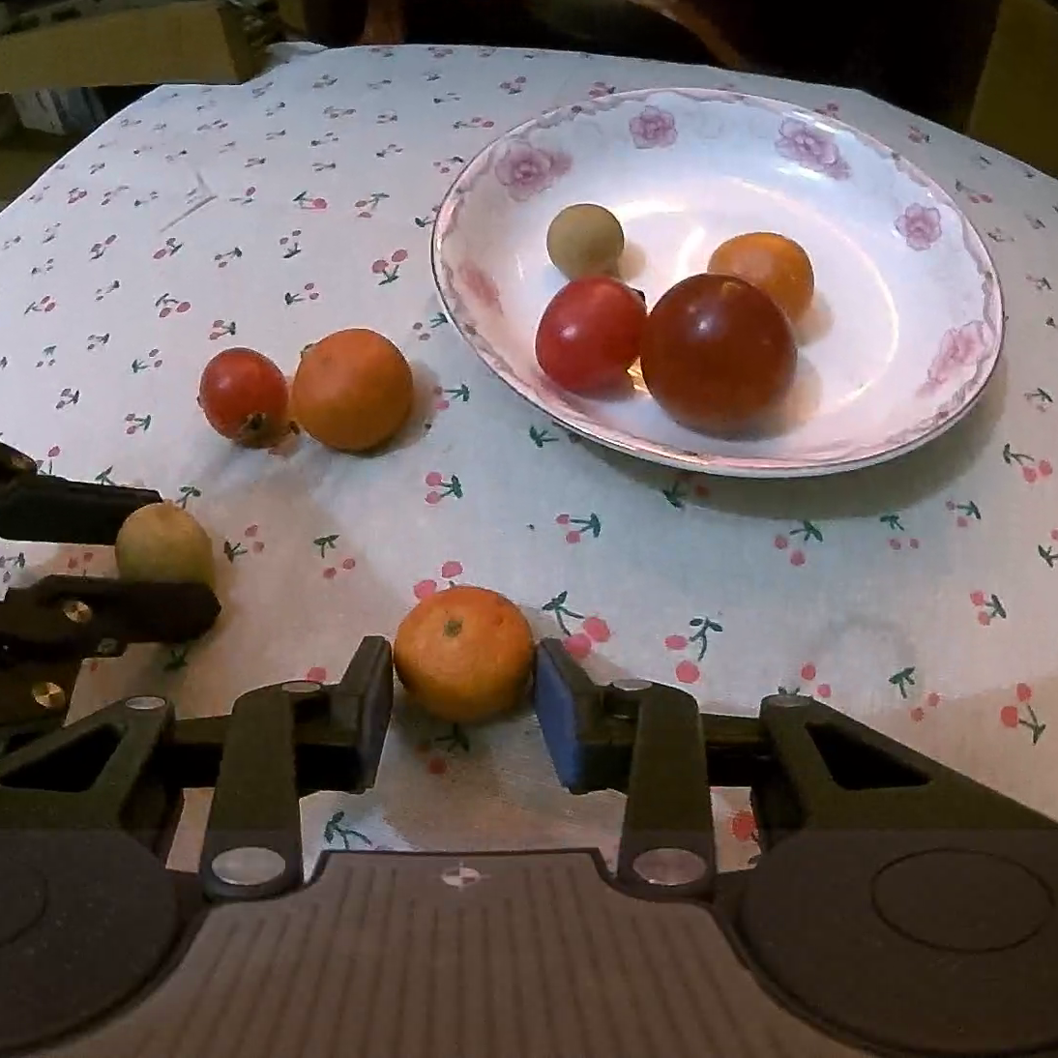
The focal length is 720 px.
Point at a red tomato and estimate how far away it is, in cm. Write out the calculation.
Pixel: (591, 326)
Edge pixels: (564, 388), (617, 280)
Apparent size = √((617 - 564)² + (388 - 280)²) = 120 px
Actual size ≈ 3.2 cm
Depth = focal length × actual size / apparent size = 720 × 3.2 / 120 = 19.2 cm
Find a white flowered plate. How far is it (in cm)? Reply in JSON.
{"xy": [902, 326], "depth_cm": 19.2}
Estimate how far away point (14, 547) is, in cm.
20.6
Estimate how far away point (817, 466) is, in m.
0.146
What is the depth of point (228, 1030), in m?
0.036
